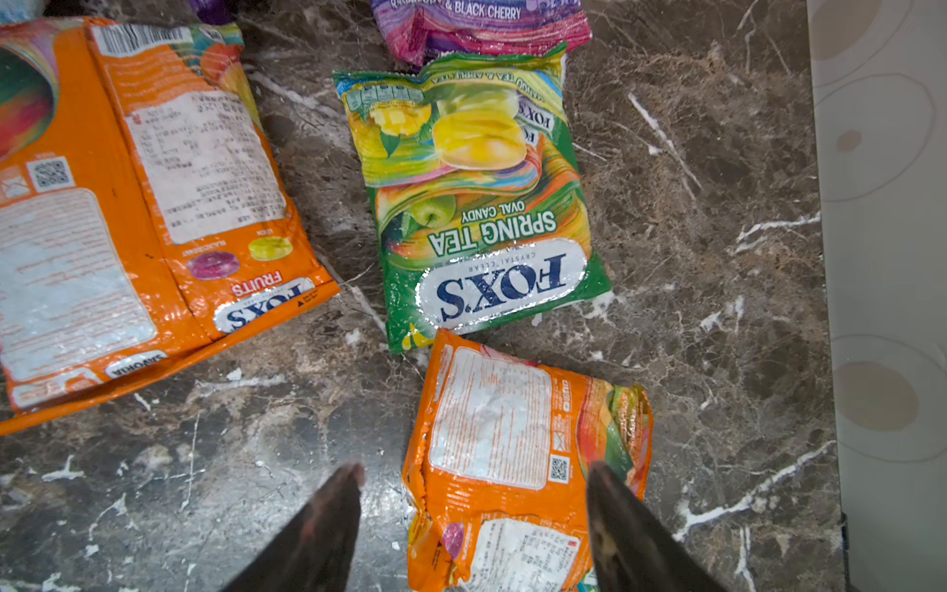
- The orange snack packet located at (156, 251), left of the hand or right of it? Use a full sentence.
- Horizontally, the orange snack packet located at (156, 251) is offset from the gripper to the left.
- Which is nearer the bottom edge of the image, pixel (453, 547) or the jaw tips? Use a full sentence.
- Pixel (453, 547) is closer to the bottom edge than the jaw tips.
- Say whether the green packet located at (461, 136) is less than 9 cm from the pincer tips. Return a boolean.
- False
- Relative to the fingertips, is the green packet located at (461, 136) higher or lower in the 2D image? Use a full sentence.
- In the 2D image, the green packet located at (461, 136) appears higher than the fingertips.
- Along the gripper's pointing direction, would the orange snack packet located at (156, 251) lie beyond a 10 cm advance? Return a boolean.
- False
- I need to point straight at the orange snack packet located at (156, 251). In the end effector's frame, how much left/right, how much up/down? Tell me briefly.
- Shift 13.1 cm to the left and 4.0 cm up.
